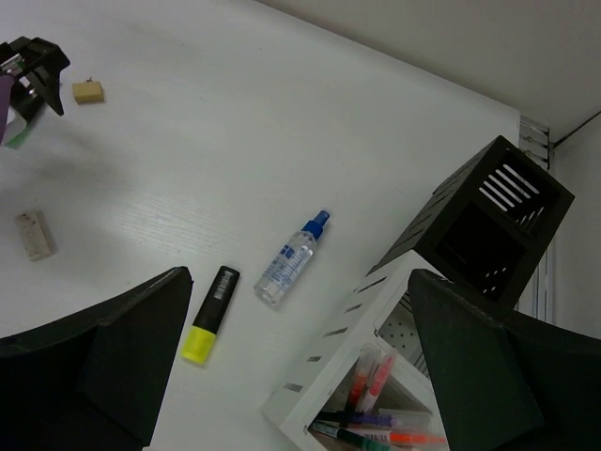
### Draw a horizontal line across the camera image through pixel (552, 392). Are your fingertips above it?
yes

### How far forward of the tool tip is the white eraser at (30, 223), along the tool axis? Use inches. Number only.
6.8

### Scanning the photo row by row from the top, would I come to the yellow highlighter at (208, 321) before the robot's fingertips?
no

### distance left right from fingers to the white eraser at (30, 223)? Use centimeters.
left: 28.6

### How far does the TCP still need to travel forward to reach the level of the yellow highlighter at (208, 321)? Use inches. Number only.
3.7

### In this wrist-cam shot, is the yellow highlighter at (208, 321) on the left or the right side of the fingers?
left

